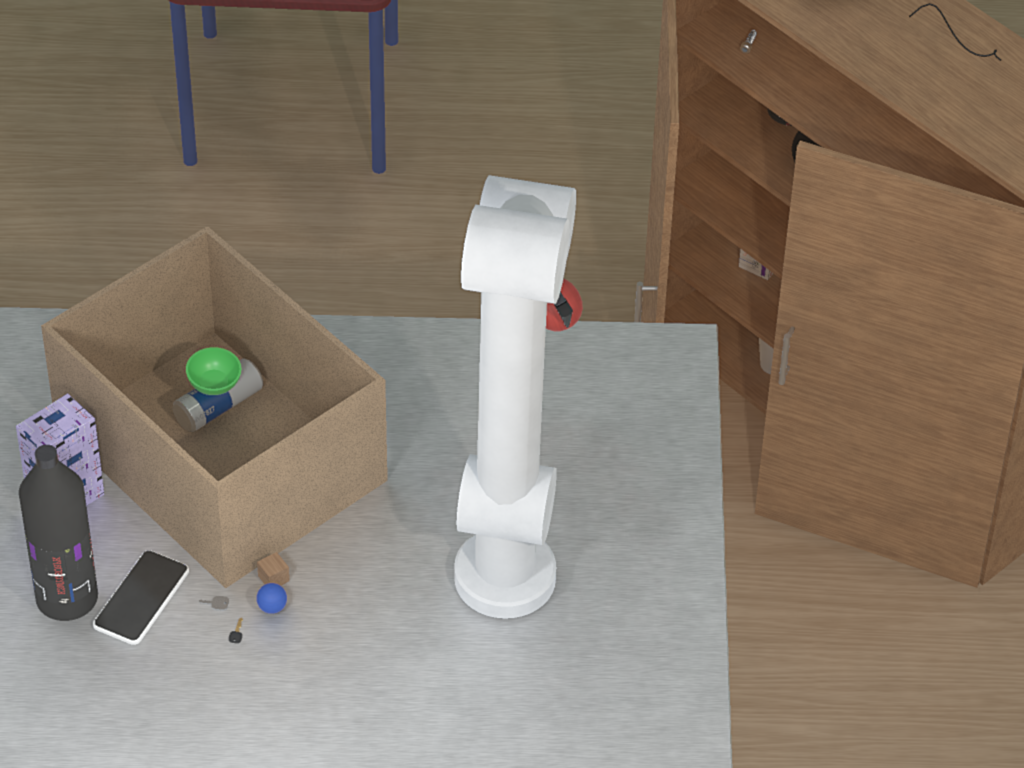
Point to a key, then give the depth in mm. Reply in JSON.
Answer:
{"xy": [217, 603], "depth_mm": 4404}

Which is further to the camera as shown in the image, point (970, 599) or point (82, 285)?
point (82, 285)

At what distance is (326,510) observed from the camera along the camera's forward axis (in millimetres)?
4492

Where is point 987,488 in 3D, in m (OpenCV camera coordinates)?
(0.821, 0.181, 5.427)

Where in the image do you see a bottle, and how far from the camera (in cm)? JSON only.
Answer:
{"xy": [58, 538], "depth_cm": 424.7}

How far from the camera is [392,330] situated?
4.758 m

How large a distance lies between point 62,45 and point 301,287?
0.864 meters

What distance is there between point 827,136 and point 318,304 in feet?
3.957

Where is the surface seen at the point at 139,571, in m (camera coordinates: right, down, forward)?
(-0.526, 0.265, 4.433)

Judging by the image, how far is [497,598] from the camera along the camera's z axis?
437.8 centimetres

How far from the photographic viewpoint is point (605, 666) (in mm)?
4346

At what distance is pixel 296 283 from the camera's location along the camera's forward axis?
6100 mm

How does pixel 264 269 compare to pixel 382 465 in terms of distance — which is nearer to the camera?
pixel 382 465

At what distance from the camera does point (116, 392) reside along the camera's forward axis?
437.4 cm

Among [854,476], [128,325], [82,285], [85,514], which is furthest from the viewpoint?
[82,285]

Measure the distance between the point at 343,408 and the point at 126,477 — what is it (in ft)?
1.184

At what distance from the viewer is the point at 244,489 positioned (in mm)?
4310

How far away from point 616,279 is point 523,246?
2.202 meters

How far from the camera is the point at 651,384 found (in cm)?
469.4
